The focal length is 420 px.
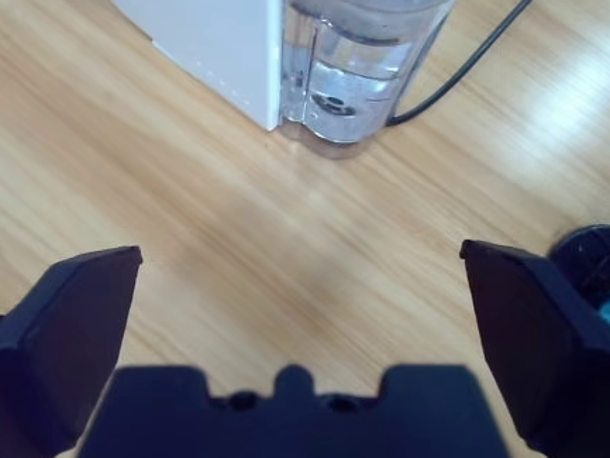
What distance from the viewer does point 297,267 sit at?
30.6 centimetres

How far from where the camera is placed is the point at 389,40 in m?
0.219

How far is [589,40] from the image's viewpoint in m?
0.395

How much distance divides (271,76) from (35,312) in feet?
0.758

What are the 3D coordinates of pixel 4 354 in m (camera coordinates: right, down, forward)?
(-0.050, 0.021, 0.067)

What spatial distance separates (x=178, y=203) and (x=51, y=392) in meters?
0.248

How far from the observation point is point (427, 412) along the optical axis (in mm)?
51

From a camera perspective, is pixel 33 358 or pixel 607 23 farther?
pixel 607 23

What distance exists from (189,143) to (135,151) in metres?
0.041

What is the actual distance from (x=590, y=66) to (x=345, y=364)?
1.119 feet

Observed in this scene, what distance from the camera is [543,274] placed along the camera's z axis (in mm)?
88

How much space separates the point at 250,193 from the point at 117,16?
19.1cm

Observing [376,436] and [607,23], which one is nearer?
[376,436]

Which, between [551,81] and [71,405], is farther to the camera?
[551,81]

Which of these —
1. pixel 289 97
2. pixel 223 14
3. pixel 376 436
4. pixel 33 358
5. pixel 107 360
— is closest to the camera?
pixel 376 436

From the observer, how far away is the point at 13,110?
1.070 feet

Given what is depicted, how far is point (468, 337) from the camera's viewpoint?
0.300 metres

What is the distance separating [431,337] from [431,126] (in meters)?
0.171

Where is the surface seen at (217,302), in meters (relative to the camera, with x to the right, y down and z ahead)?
(-0.062, 0.052, 0.292)

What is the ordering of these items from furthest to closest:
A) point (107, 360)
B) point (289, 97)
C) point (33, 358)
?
point (289, 97), point (107, 360), point (33, 358)

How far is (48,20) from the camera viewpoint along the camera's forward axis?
354 millimetres

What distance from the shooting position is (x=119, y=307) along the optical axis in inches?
4.19

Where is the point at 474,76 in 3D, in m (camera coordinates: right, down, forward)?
(0.143, -0.128, 0.372)
